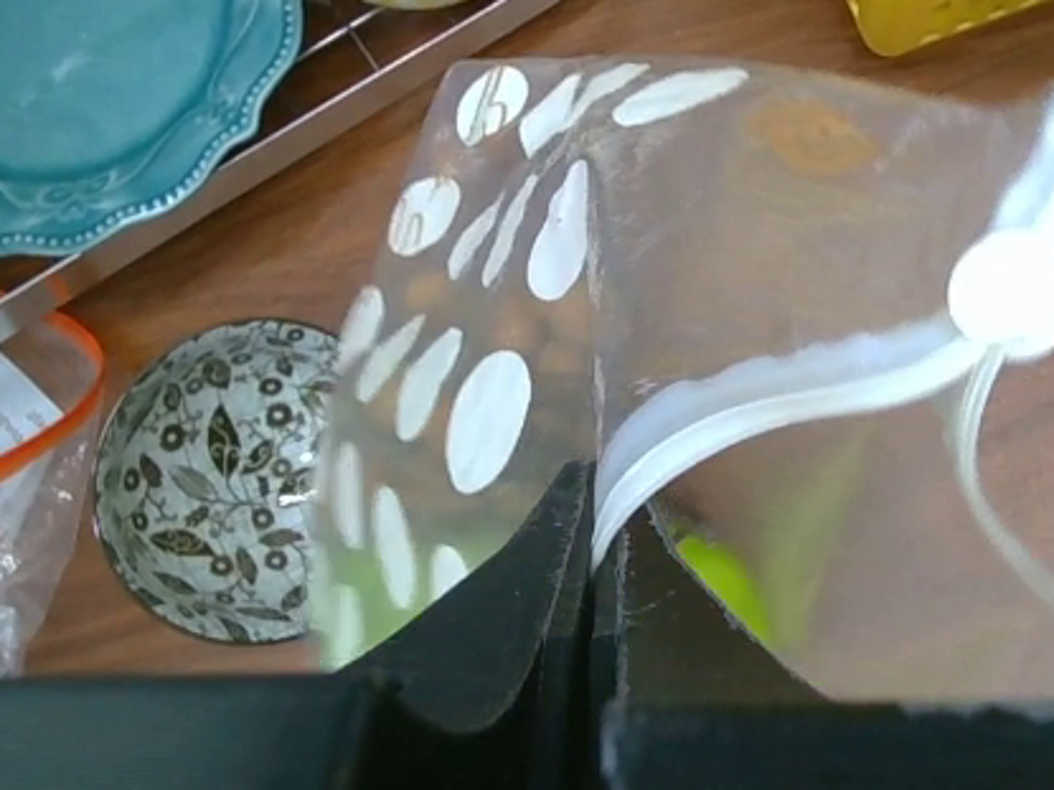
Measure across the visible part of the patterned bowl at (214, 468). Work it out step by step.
True size ≈ 11.1 cm
Opposite edges: (192, 637), (224, 326)
Apparent size = √((224 − 192)² + (637 − 326)²) = 313 px
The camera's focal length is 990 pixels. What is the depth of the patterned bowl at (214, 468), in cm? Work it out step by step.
Distance from the camera = focal length × true size ÷ apparent size = 990 × 11.1 ÷ 313 = 35.1 cm
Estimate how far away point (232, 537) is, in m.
0.39
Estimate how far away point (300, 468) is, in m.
0.40
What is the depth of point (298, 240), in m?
0.43
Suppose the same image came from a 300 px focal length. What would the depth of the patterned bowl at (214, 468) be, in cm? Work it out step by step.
Distance from the camera = focal length × true size ÷ apparent size = 300 × 11.1 ÷ 313 = 10.6 cm
